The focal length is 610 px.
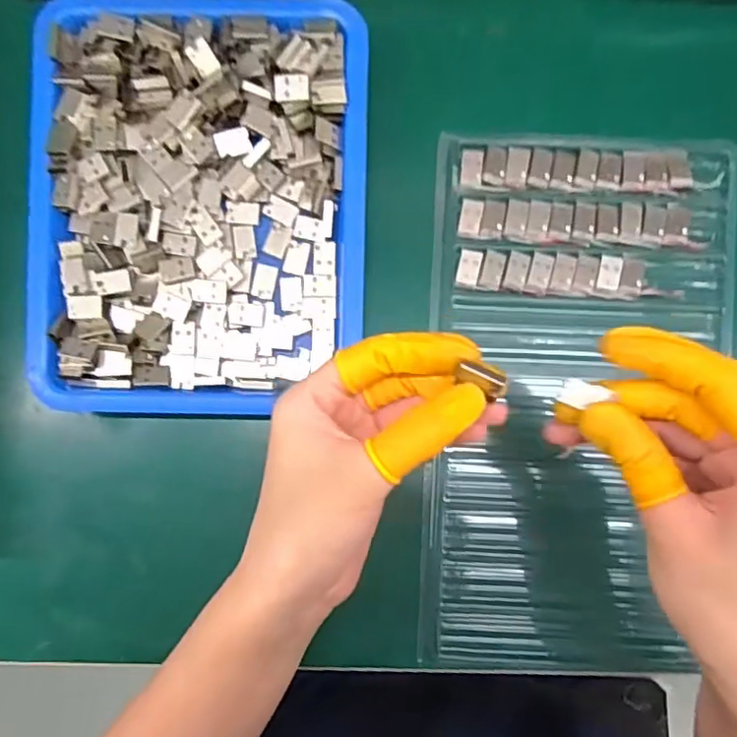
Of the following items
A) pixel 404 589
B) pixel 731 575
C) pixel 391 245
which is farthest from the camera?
pixel 391 245

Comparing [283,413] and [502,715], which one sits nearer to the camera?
[283,413]

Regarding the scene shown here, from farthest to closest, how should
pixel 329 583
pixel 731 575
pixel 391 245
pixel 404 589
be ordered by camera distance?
pixel 391 245 → pixel 404 589 → pixel 329 583 → pixel 731 575

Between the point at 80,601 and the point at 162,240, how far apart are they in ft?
0.66

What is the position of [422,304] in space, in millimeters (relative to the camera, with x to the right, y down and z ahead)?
(31, -33, 348)

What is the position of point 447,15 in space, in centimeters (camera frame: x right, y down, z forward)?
(4.4, -19.1, 36.4)

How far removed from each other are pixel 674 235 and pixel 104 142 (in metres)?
0.31

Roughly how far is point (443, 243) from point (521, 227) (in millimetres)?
43

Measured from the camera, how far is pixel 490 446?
0.40 metres

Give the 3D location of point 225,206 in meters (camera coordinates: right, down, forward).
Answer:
(-0.077, -0.085, 0.345)

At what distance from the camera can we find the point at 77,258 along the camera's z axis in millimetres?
334

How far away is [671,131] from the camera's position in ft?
1.22

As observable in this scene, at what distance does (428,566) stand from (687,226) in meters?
0.23

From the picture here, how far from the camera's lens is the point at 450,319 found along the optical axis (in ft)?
1.12

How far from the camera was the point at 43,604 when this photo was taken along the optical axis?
0.33m

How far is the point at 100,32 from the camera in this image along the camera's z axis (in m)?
0.34

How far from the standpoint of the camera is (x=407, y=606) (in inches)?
12.62

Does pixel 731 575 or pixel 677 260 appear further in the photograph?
pixel 677 260

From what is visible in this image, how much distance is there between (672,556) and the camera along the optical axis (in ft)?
0.71

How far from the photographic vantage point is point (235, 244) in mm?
343

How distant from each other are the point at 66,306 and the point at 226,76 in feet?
0.48

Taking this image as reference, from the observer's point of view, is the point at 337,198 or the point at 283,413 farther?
the point at 337,198

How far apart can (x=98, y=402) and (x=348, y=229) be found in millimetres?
160
